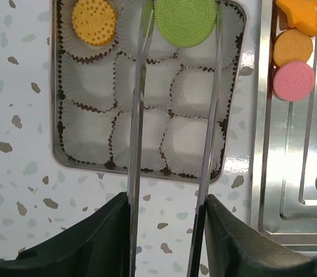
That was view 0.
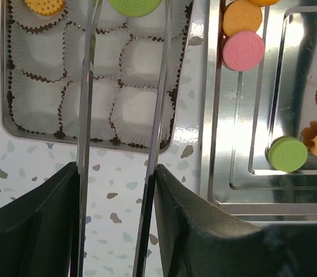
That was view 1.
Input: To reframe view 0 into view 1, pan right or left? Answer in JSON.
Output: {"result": "right"}
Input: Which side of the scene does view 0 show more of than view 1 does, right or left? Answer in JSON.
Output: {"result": "left"}
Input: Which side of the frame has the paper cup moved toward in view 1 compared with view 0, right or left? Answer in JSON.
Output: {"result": "left"}
